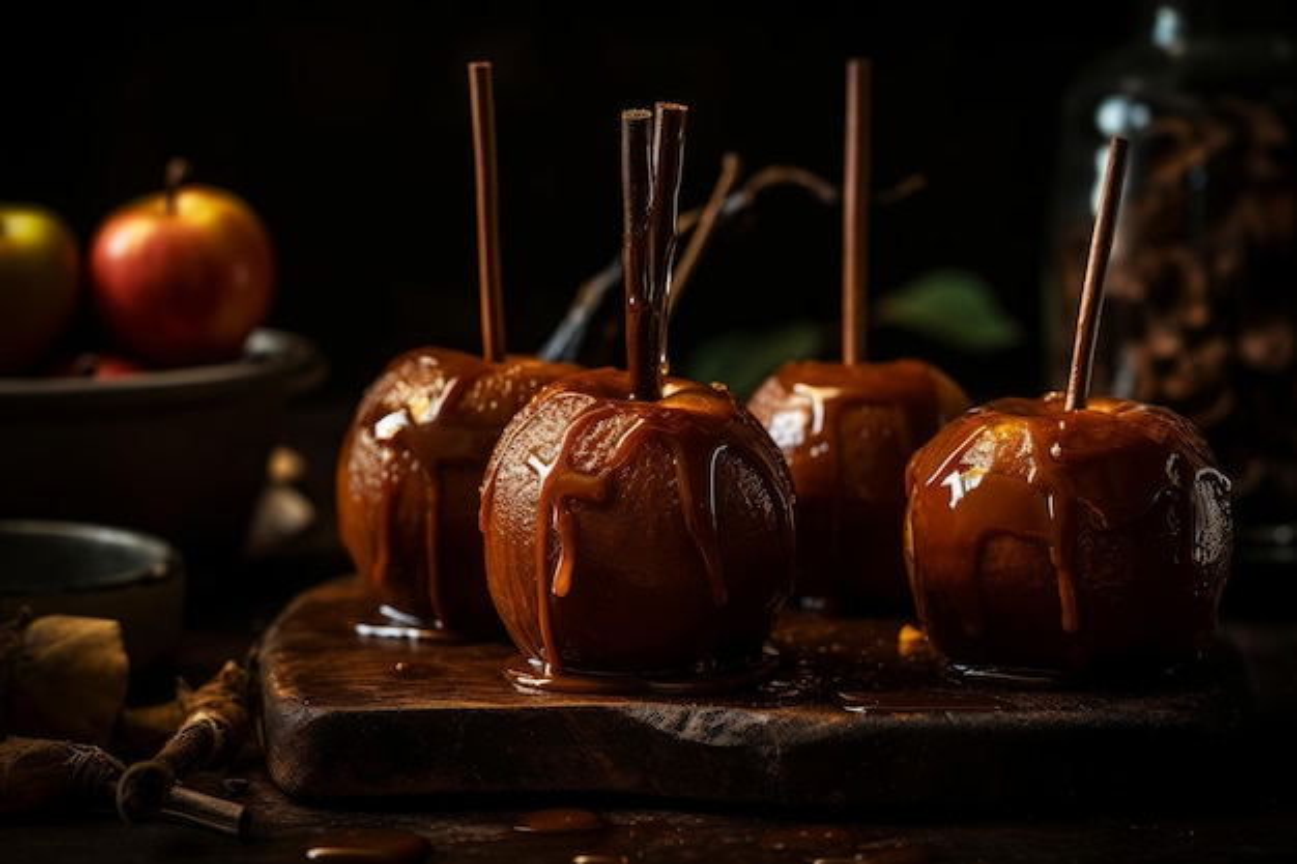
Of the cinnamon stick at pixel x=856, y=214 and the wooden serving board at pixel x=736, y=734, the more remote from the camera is the cinnamon stick.
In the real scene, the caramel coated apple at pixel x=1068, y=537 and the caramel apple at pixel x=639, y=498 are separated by 114 mm, point to point.
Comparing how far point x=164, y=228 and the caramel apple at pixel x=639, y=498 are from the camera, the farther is point x=164, y=228.
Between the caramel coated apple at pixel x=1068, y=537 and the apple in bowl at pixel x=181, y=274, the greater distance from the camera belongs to the apple in bowl.
